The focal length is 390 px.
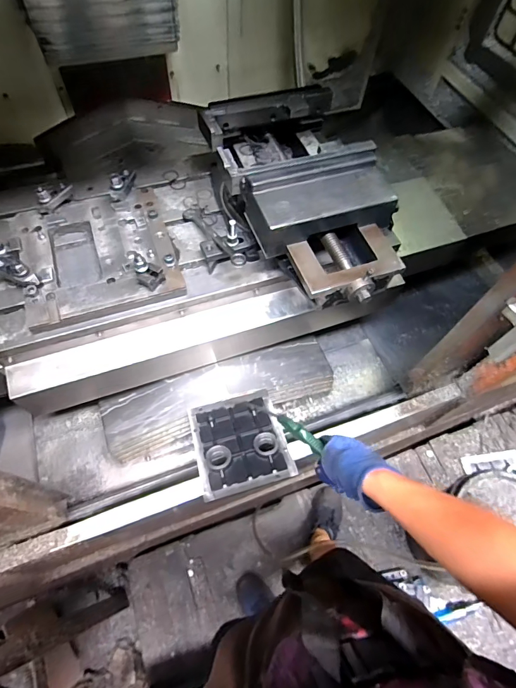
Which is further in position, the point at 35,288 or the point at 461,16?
the point at 461,16

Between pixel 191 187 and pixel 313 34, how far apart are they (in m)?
0.918

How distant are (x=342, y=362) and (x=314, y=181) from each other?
2.009 ft

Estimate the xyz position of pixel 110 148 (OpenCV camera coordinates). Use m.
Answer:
(-0.567, -0.749, 1.479)

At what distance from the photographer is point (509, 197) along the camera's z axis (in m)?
1.317

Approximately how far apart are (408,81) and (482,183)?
518 mm

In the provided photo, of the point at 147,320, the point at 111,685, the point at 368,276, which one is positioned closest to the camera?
the point at 368,276

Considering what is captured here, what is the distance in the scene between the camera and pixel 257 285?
0.906m

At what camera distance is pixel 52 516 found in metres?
0.753

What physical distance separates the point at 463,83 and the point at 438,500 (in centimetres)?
154.5

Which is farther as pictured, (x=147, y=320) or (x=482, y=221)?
(x=482, y=221)

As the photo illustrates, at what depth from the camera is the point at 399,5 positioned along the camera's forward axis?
1389 mm

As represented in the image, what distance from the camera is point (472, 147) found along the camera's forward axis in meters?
1.357

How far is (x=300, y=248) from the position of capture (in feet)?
2.611

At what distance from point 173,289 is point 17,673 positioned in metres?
0.780

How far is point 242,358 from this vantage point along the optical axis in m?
1.049

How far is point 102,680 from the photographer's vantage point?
45.04 inches

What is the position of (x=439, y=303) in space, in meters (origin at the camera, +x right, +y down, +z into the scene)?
(0.657, -0.145, 1.391)

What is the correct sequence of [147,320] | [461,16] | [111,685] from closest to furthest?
1. [147,320]
2. [111,685]
3. [461,16]

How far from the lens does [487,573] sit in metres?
0.351

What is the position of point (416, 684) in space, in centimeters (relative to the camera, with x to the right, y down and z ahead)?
(11.7, 25.1, 28.4)

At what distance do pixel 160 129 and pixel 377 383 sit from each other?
125.1 cm

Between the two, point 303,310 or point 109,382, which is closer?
point 303,310
